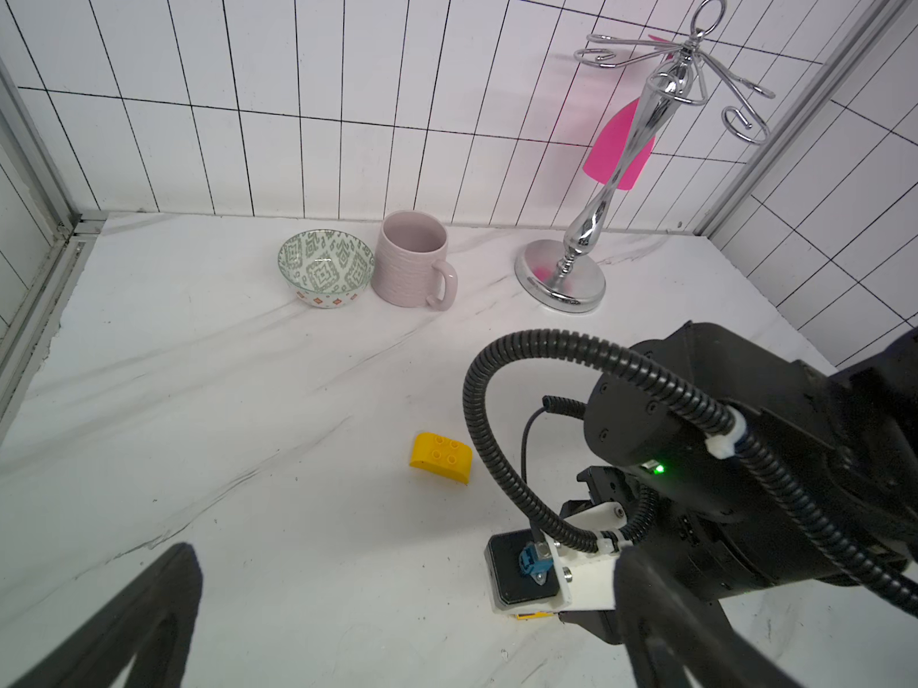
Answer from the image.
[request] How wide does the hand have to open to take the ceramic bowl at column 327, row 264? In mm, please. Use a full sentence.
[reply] A gripper closing on the ceramic bowl at column 327, row 264 needs an opening of about 116 millimetres.
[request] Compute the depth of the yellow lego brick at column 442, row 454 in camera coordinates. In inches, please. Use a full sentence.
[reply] The distance from the camera to the yellow lego brick at column 442, row 454 is 15.3 inches.
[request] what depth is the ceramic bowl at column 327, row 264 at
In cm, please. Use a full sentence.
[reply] Looking through the camera, the ceramic bowl at column 327, row 264 is about 52.2 centimetres away.
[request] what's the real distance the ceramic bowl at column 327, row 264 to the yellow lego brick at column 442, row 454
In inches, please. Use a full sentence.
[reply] The Euclidean distance from the ceramic bowl at column 327, row 264 to the yellow lego brick at column 442, row 454 measures 11.2 inches.
